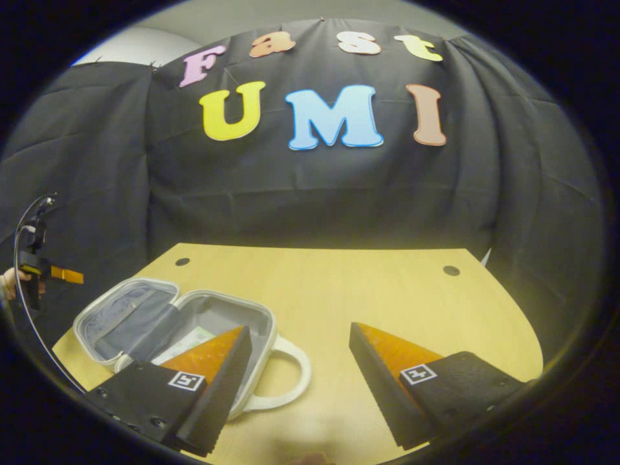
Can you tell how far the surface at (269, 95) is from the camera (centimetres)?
around 61.4 centimetres
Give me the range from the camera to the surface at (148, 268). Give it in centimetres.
around 52.8 centimetres
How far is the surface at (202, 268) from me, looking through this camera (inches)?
around 21.6 inches
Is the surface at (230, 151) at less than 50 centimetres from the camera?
no
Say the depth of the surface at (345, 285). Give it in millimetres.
around 471 millimetres
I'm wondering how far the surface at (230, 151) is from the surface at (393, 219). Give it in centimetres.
around 67.8 centimetres
